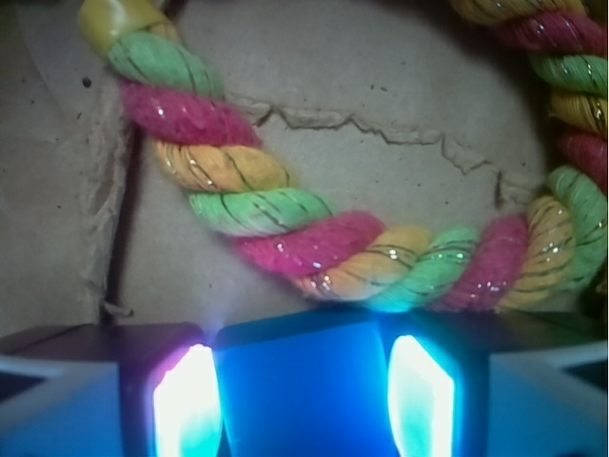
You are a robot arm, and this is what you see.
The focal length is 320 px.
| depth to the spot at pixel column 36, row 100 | 6.3 cm |
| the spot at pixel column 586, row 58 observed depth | 4.9 cm |
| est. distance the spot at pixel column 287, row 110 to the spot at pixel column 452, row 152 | 3.6 cm |
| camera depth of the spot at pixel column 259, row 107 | 6.5 cm |
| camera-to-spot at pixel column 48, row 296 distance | 6.2 cm |
